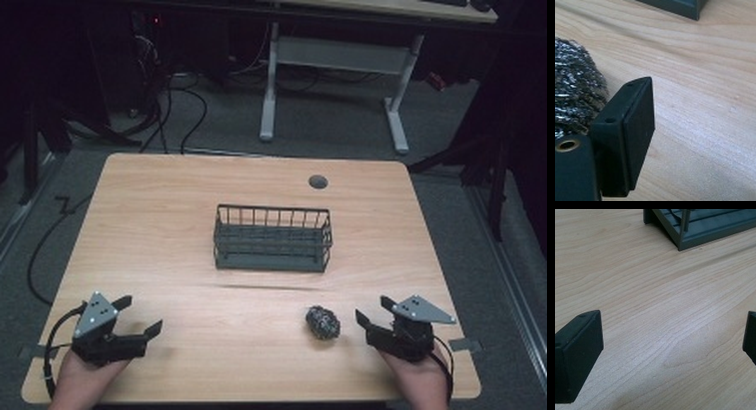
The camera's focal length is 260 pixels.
### Depth-wise, which is further back, the spot at pixel [656, 91] or the spot at pixel [724, 126]?
spot at pixel [656, 91]

### Estimate how far from the lens the spot at pixel [742, 60] is. (in mm)
175

### What is the true 3D distance from the spot at pixel [693, 30] to the spot at pixel [742, 60], in mm?
50

### If you measured straight from the spot at pixel [722, 122] to the spot at pixel [578, 20] with a ruler, what would you get, in mm?
154

### Please report the distance between the lens and the spot at pixel [722, 122]. (in mm)
150

### What's the depth to the spot at pixel [562, 82], in mm?
124

